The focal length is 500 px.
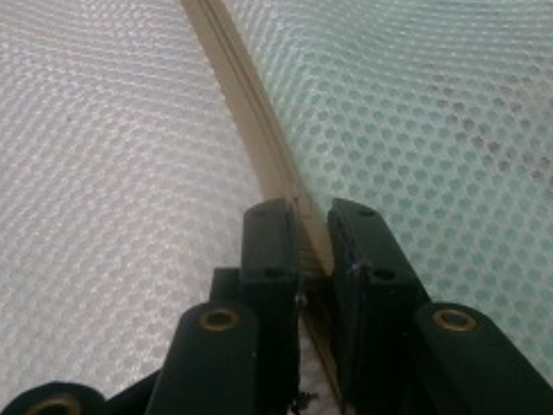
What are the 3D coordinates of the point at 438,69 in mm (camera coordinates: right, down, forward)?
(47, -40, 147)

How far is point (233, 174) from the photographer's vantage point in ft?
0.379

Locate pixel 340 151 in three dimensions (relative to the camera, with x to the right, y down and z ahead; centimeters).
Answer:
(1.5, -1.3, 11.7)

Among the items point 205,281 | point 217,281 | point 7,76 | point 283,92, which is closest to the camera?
point 217,281

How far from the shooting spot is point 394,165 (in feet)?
0.393

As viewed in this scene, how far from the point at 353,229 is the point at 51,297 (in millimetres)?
81

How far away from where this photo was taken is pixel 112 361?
9.7cm

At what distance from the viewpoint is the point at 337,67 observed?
144 mm

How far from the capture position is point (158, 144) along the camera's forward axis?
128mm

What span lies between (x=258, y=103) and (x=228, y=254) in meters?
0.045

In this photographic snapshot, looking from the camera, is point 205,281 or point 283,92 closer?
point 205,281

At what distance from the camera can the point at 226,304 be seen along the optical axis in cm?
7.3

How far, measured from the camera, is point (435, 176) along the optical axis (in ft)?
0.396

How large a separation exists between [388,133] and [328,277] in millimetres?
56

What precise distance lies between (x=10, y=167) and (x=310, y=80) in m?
0.090

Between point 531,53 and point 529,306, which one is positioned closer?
point 529,306

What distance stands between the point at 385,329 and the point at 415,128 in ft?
0.249

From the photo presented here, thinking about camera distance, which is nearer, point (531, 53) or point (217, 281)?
point (217, 281)

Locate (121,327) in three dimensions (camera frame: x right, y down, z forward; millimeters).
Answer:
(-32, 24, 99)

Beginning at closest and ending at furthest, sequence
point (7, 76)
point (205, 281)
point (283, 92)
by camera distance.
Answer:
point (205, 281)
point (283, 92)
point (7, 76)

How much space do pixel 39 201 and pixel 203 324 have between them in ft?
0.289

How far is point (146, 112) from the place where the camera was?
142 mm

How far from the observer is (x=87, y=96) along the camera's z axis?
5.81 inches
